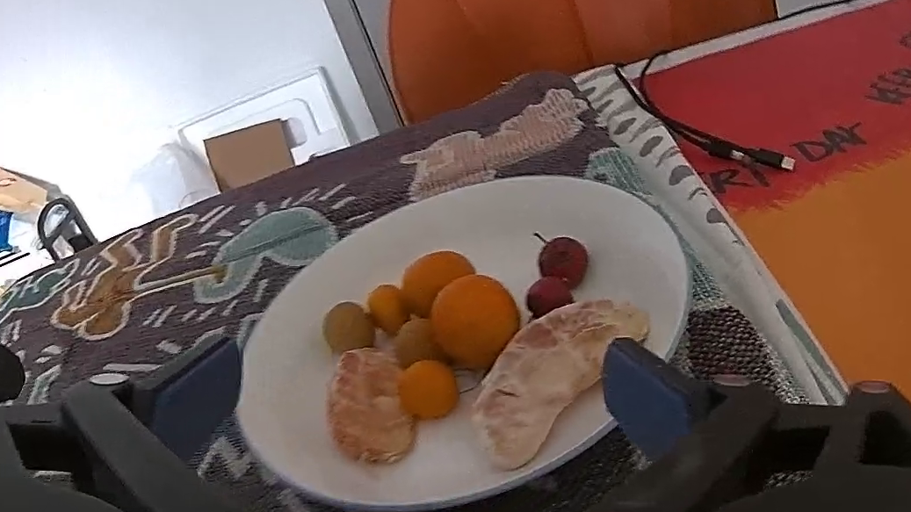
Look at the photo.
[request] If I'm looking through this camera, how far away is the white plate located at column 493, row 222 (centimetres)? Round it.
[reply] 35 centimetres
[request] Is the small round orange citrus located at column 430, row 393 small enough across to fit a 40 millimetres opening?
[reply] yes
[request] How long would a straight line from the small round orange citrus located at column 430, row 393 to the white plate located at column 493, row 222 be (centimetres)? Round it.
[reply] 11 centimetres
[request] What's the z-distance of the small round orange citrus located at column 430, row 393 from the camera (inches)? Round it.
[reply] 10 inches
